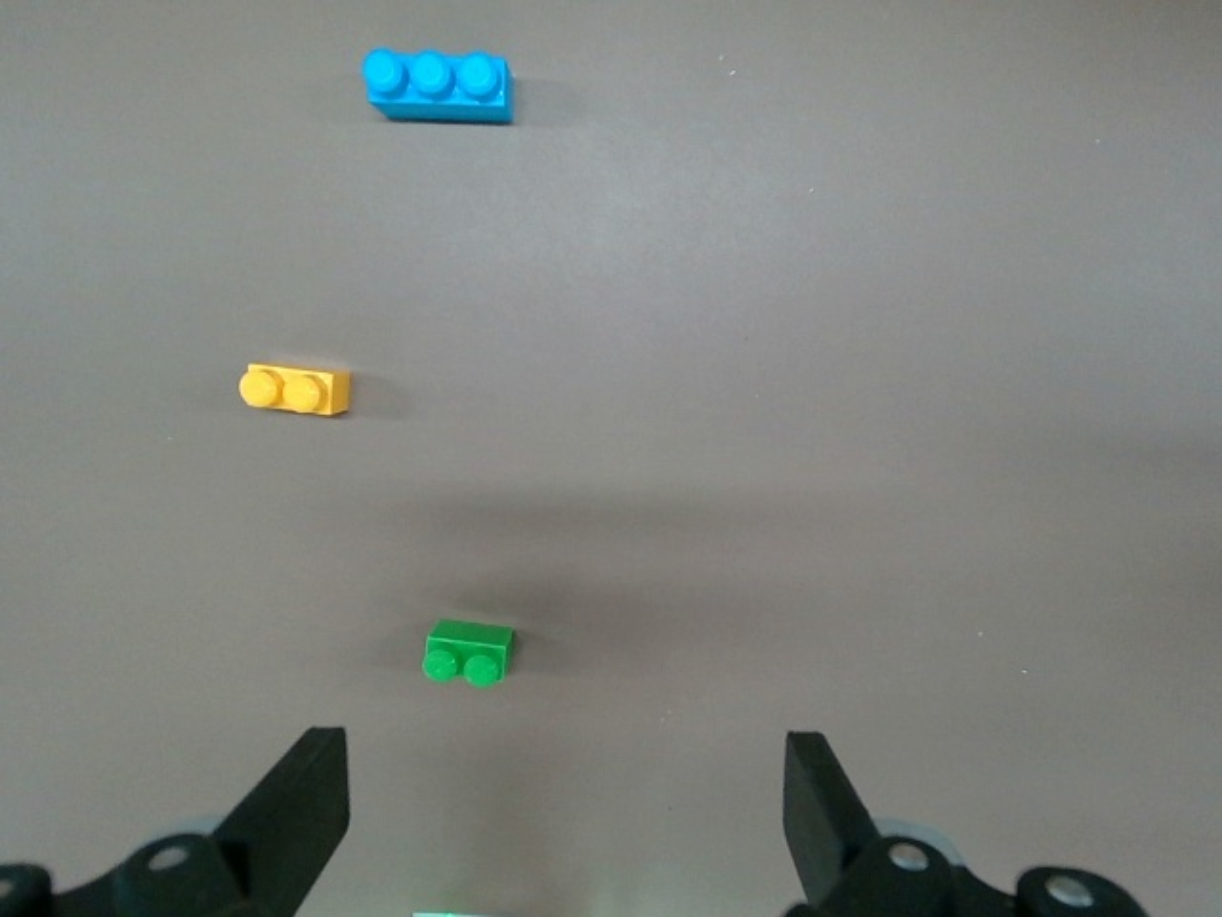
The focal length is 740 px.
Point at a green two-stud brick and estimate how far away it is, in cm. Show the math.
Location: (468, 652)
Opposite edges: (424, 648), (511, 658)
Apparent span = √((511 − 424)² + (658 − 648)²) = 88 px
Real span ≈ 6.8 cm
Depth = focal length × real span ÷ apparent span = 740 × 6.8 ÷ 88 = 57.2 cm
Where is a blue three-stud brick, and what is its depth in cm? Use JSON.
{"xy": [438, 83], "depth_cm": 49.3}
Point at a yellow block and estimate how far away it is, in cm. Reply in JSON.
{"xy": [294, 388], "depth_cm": 53.1}
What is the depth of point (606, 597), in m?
0.611
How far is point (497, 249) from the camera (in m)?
0.560
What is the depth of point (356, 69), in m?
0.536
